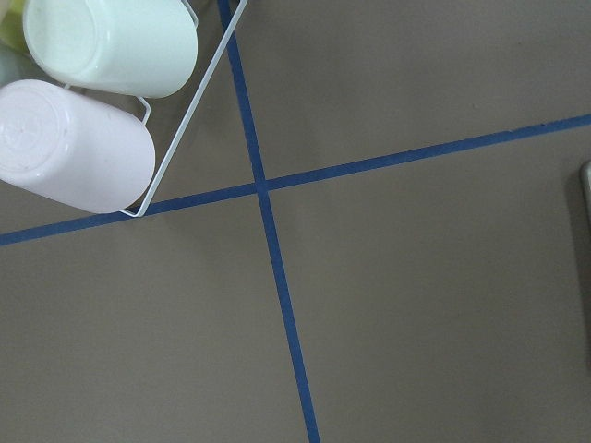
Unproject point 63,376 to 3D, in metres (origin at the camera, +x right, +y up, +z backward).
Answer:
(-0.221, -0.144, -0.406)

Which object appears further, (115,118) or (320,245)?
(320,245)

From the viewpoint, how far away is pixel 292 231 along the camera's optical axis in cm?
40.7

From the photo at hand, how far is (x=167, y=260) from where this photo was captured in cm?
40.7

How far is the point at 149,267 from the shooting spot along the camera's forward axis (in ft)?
1.33

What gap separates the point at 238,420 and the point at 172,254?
6.65 inches

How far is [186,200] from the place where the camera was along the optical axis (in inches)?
16.00

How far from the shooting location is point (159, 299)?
1.334 ft

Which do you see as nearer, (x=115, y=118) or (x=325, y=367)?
(x=115, y=118)

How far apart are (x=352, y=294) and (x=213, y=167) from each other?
7.03 inches

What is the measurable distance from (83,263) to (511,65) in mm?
449

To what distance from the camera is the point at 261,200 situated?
0.41 m

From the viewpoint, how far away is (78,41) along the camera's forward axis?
0.24 meters

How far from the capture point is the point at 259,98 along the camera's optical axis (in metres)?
0.41

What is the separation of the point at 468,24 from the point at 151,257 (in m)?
0.38

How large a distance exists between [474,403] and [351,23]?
0.38 metres

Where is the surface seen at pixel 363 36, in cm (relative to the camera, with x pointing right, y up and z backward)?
(6.4, 18.0, -41.1)

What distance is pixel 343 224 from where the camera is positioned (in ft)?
1.34

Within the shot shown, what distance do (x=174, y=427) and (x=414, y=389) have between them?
0.23 metres

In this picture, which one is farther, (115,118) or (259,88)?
(259,88)

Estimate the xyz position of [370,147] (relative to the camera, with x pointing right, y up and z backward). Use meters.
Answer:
(0.071, 0.073, -0.409)
